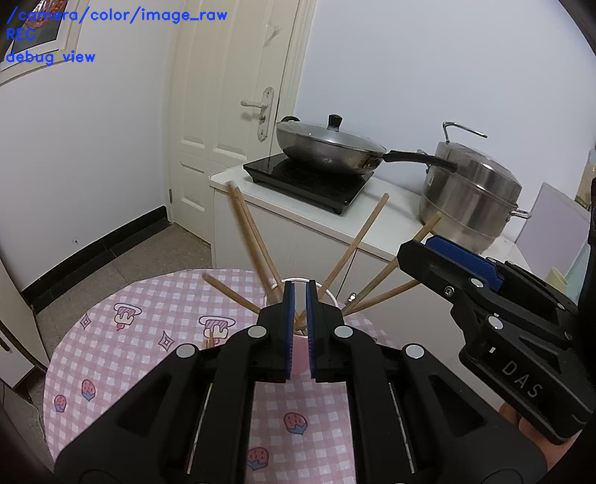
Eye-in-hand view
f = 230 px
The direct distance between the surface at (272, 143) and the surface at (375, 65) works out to 55.5cm.
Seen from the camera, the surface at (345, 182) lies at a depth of 58.5cm.
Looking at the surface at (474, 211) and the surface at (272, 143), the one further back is the surface at (272, 143).
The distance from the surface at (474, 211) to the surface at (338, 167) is 35.3cm.
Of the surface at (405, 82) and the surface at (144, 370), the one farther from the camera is the surface at (405, 82).
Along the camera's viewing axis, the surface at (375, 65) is 64.7cm out.
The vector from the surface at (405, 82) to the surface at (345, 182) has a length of 47.3cm.
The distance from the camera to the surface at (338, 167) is 53.9cm.
